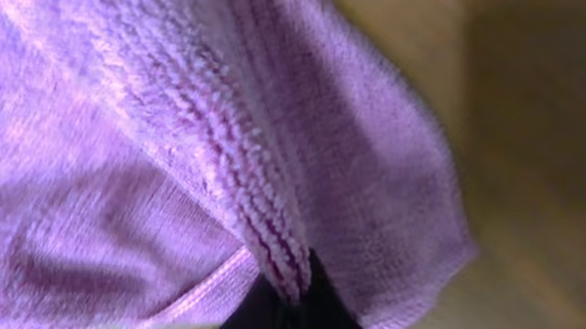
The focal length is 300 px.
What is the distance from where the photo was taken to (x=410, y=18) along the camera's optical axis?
114 millimetres

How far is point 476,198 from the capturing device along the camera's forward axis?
0.124 metres

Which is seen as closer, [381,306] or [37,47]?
[37,47]

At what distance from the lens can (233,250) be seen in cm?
12.8

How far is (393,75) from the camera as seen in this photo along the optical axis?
115 millimetres

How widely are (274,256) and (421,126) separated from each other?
0.255 feet

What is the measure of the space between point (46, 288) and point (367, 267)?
5.38 inches

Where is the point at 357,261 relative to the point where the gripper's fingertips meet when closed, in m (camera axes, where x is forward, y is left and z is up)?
(0.034, -0.029, -0.008)

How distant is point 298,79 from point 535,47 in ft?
0.302

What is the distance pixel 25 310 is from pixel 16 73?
0.318 feet

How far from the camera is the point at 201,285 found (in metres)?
0.132

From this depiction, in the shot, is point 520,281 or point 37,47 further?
point 520,281

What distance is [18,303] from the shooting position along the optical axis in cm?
12.3

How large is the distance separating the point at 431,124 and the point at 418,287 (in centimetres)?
7.1

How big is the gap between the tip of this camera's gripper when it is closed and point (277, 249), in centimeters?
1.1

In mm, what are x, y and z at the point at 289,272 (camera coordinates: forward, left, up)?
(77, 0, -29)

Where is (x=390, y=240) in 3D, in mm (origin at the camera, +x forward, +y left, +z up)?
(127, -43, -33)

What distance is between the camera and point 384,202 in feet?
0.411

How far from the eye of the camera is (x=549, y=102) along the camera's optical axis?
117 mm

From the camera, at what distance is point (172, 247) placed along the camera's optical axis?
4.94 inches

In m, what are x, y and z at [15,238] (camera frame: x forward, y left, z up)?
(0.119, 0.111, -0.031)

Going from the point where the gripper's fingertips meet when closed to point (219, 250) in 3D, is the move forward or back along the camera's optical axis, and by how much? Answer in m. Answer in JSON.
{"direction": "forward", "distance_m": 0.033}

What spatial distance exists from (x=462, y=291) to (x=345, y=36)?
0.122 metres

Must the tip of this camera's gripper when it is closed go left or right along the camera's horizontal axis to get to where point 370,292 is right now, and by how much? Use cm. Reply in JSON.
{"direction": "right", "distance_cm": 3.5}
